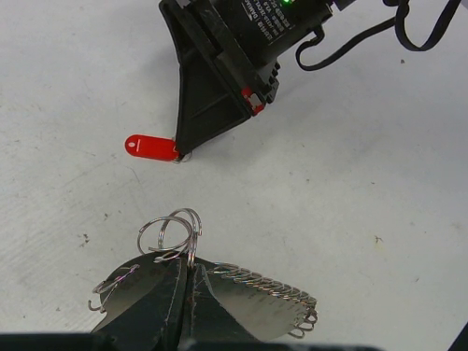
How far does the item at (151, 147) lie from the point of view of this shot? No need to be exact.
Approx. 0.33 m

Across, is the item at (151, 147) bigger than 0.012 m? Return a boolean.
True

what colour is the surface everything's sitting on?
It's a light grey, close to white.

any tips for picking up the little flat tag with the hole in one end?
Pinch it gently by its long edges, since it's thin and lies nearly flat on the surface.

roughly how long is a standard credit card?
A standard credit card is about 8.6 cm long.

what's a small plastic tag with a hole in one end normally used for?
Labelling keys or other items

